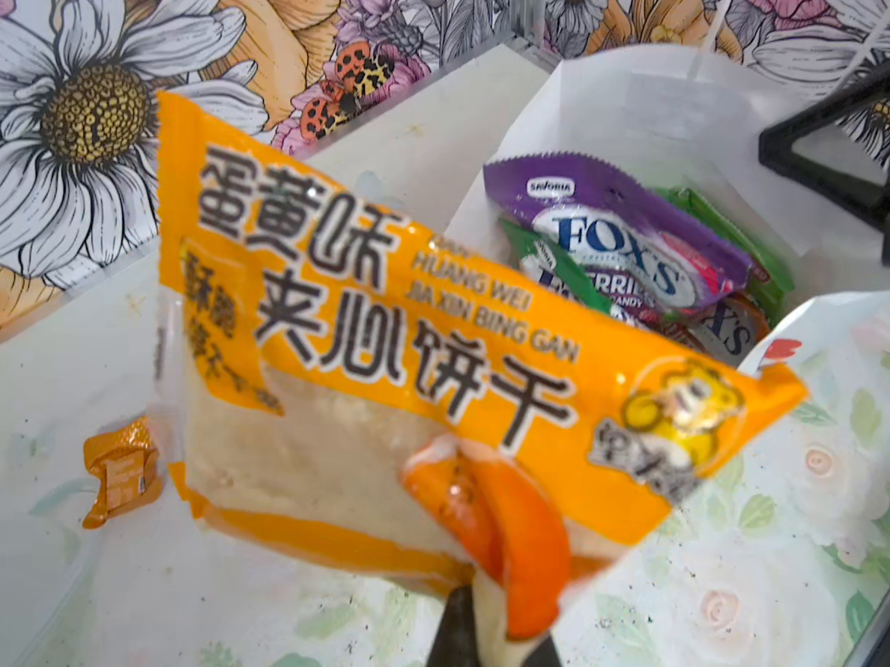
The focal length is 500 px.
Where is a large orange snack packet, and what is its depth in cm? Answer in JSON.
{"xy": [424, 426], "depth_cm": 8.2}
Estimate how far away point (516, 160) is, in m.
0.245
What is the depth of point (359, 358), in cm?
8.2
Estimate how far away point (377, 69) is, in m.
0.681
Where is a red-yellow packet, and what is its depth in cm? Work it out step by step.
Pixel: (119, 454)
Edges: (99, 435), (130, 511)
Size in the image = √((130 − 99)² + (511 − 435)²) = 82 px
Real size ≈ 7.2 cm
Depth = focal length × real size ÷ size in the image = 500 × 7.2 ÷ 82 = 43.9 cm
